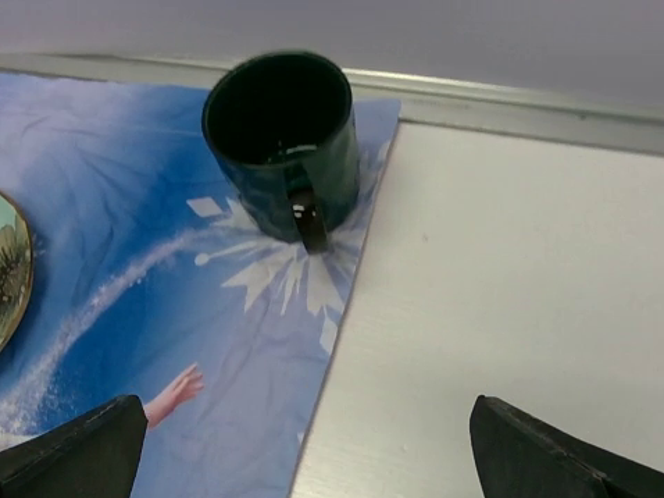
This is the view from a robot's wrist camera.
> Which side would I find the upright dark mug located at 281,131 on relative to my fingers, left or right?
Left for the upright dark mug located at 281,131.
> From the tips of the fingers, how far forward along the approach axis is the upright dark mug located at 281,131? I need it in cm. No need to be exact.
26 cm or so.
